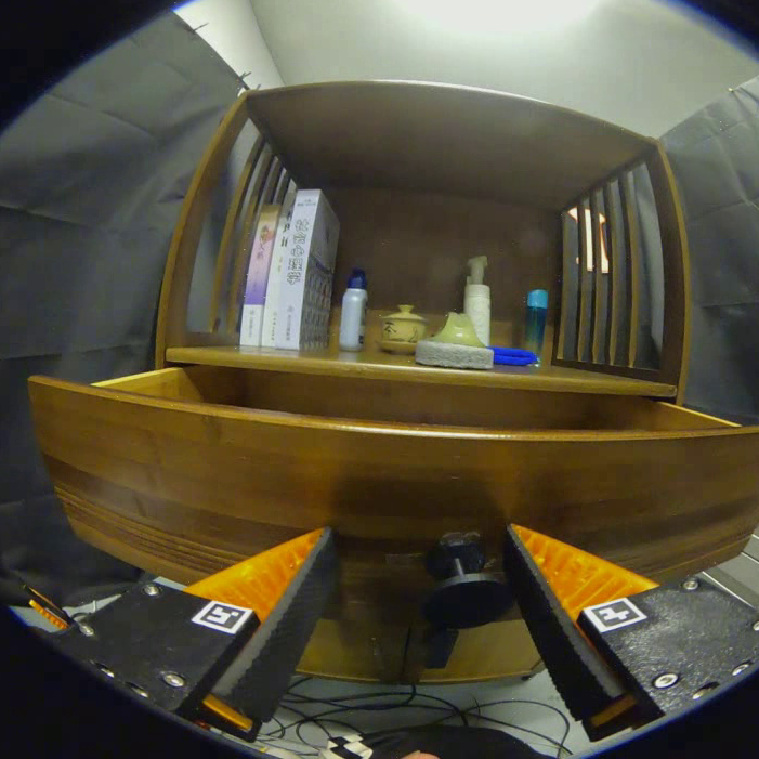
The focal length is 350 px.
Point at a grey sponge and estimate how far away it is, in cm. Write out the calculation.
Pixel: (439, 354)
Endpoints: (415, 351), (492, 359)
Size in the image = √((492 - 415)² + (359 - 351)²) = 77 px
Physical size ≈ 7.1 cm
Distance = focal length · physical size / size in the image = 350 · 7.1 / 77 = 32.3 cm
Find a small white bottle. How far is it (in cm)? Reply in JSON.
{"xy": [352, 302], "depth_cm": 48.8}
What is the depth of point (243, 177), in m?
0.347
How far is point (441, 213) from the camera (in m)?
0.604
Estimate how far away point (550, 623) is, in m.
0.073
